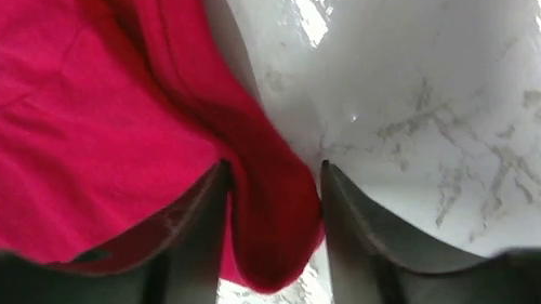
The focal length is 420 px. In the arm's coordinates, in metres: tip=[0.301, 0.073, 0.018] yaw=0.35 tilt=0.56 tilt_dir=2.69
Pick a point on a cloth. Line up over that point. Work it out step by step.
Cloth: at (90, 97)
Where the gripper would land: (273, 173)
Error right in the image ~ -0.073 m
Error up in the image ~ 0.019 m
Image right, in the arm's axes = (cos(yaw), sin(yaw)) = (cos(0.35), sin(0.35)) = (0.939, 0.343)
Image up, in the arm's axes = (-sin(yaw), cos(yaw)) = (-0.343, 0.939)
Move = error right * image right + error up * image up = -0.073 * (0.939, 0.343) + 0.019 * (-0.343, 0.939) = (-0.075, -0.007) m
Goal = tip + move = (0.301, 0.073) + (-0.075, -0.007) = (0.226, 0.066) m
Distance to move = sqrt((-0.075)**2 + (-0.007)**2) = 0.075 m
Already lined up (within 0.02 m)? 0.075 >= 0.02, so no
